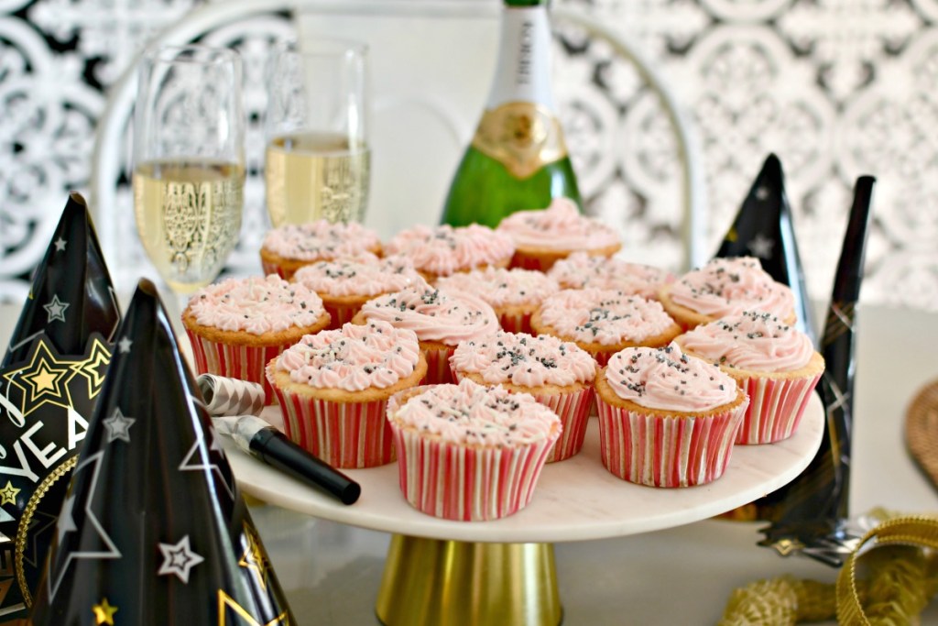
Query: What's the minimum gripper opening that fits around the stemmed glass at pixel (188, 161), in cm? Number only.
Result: 6.2
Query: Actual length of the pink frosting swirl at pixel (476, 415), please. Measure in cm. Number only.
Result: 7.2
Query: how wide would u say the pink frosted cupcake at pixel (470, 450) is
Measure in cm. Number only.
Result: 6.3
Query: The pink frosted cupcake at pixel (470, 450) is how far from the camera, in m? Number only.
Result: 0.655
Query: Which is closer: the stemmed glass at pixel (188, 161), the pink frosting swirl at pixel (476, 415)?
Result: pink frosting swirl
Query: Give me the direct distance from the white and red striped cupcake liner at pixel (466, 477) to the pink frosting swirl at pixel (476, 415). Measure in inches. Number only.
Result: 1.6
